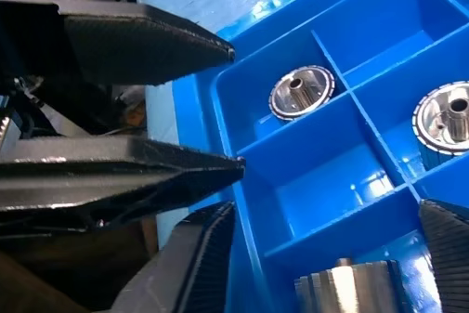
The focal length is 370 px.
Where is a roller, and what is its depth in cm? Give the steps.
Pixel: (350, 302)
Endpoints: (300, 308), (398, 291)
Size in the image = √((398 - 300)² + (308 - 291)²) = 99 px
Physical size ≈ 3.3 cm
Distance = focal length × physical size / size in the image = 370 × 3.3 / 99 = 12.3 cm
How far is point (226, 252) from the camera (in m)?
0.092
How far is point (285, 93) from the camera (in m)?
0.179
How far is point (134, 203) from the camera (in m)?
0.087
